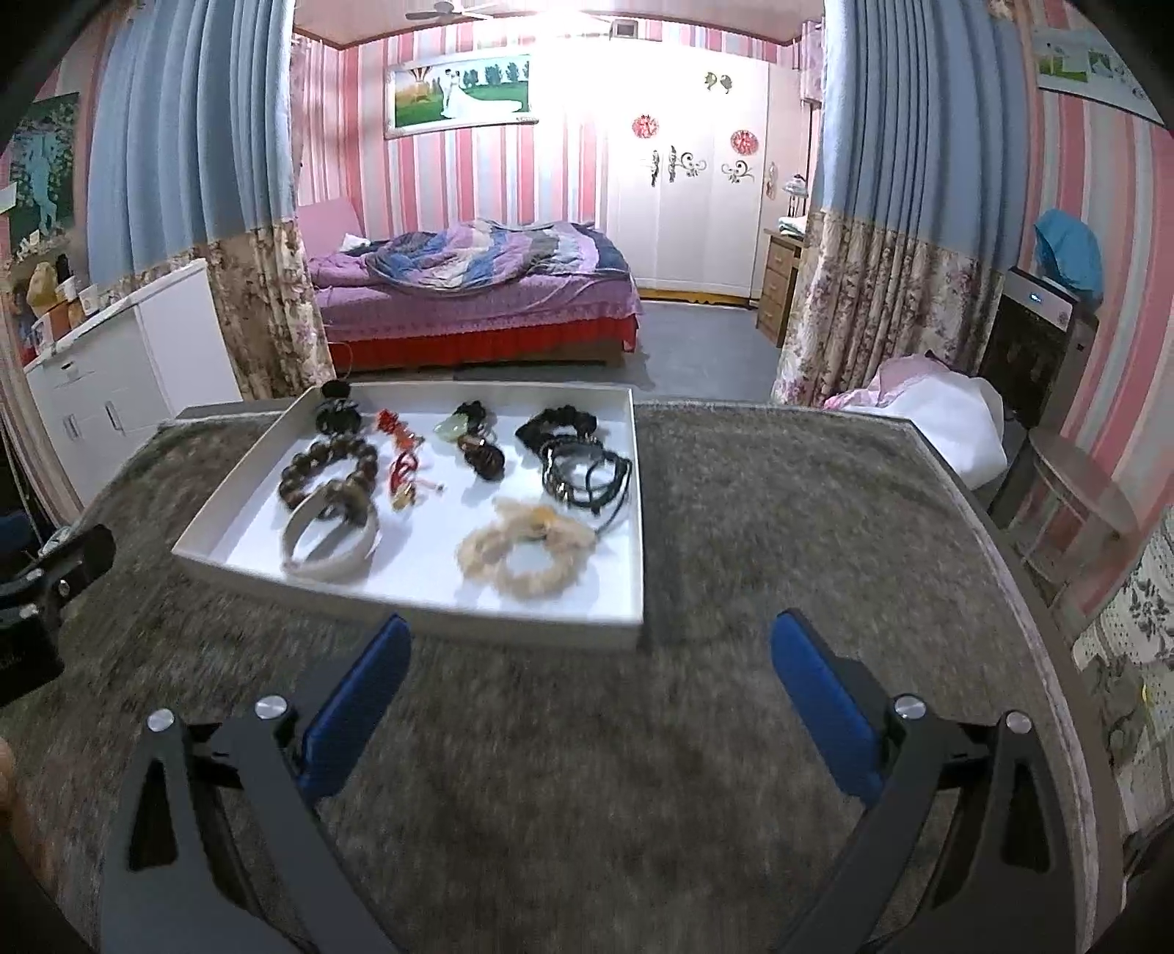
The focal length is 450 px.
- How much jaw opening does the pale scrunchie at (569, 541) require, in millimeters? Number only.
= 70
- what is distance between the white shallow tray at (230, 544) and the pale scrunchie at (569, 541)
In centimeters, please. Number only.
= 27.2
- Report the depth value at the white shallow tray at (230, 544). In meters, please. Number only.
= 0.273
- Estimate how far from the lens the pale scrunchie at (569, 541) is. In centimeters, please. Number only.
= 28.0
